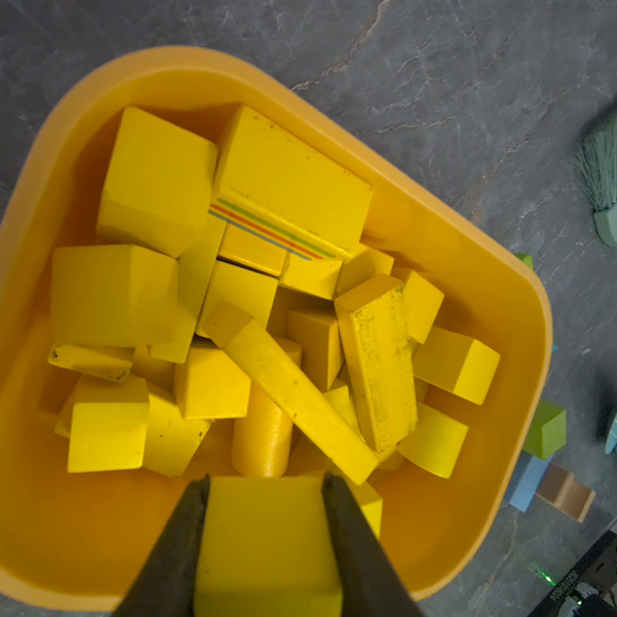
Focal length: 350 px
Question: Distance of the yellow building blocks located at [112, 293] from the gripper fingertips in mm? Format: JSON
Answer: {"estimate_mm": 70}

